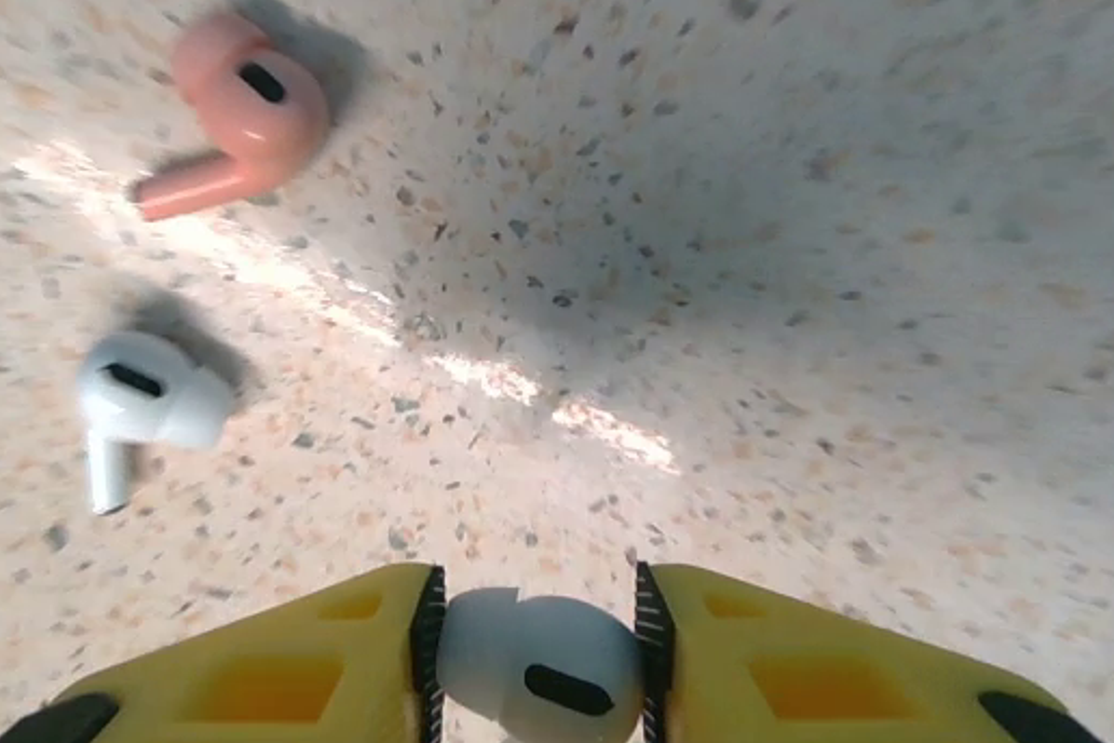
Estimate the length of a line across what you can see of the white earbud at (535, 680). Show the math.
Physical span ≈ 1.8 cm
Endpoints: (467, 705), (638, 644)
Span in the image = sqrt((638 - 467)^2 + (705 - 644)^2) = 182 px
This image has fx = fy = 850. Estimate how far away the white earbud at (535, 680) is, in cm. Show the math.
Depth = focal length * physical span / span in the image = 850 * 1.8 / 182 = 8.4 cm
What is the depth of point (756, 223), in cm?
11.8
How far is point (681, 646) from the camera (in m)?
0.071
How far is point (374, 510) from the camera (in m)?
0.137
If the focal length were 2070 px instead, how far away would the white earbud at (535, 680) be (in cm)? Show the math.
Depth = focal length * physical span / span in the image = 2070 * 1.8 / 182 = 20.5 cm
